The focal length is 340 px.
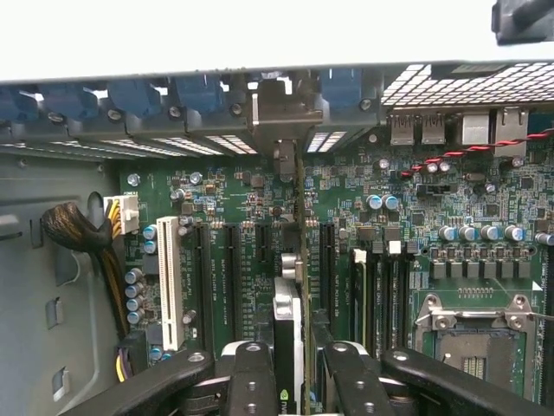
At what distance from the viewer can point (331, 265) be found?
21.8 centimetres

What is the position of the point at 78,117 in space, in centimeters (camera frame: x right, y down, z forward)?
(-6.2, -3.0, 10.7)

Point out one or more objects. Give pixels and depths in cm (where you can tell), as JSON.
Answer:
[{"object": "motherboard", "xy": [433, 208], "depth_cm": 21.5}, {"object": "gpu", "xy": [288, 325]}]

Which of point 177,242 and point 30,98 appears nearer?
point 30,98

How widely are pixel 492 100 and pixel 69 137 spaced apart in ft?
0.618

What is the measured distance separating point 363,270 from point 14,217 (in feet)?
0.566

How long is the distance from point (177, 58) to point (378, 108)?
0.066m

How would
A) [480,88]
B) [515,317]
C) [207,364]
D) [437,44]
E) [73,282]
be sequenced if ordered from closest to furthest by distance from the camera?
1. [437,44]
2. [207,364]
3. [480,88]
4. [73,282]
5. [515,317]

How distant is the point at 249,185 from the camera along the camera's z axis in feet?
0.724

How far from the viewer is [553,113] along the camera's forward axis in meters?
0.193

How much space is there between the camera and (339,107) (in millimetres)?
104

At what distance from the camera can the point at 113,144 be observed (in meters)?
0.137

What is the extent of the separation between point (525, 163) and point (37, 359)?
0.292 m

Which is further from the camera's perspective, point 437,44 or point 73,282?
point 73,282

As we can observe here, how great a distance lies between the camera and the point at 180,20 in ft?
0.219

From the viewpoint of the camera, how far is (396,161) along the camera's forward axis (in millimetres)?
213

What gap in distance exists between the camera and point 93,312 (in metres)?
0.206

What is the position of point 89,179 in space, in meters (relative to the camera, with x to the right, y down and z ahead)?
(-0.113, -0.020, 0.204)
